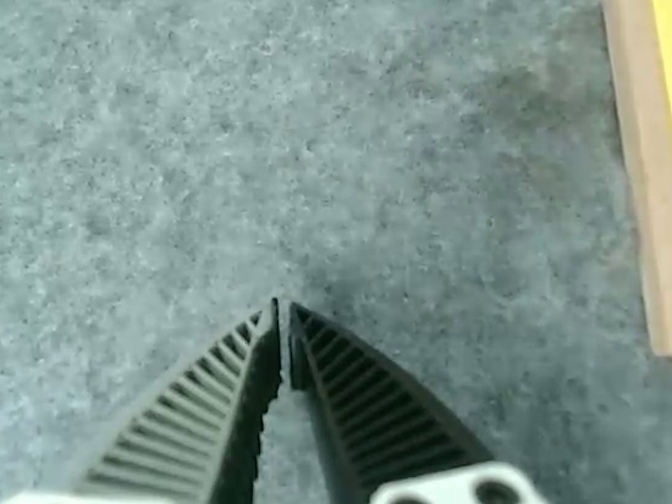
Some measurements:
depth of point (469, 3) - 14 centimeters
point (536, 200) z-depth - 14 centimeters
point (34, 375) depth - 13 centimeters
depth of point (303, 482) - 13 centimeters
point (265, 108) camera depth - 14 centimeters
point (332, 223) distance to camera - 14 centimeters
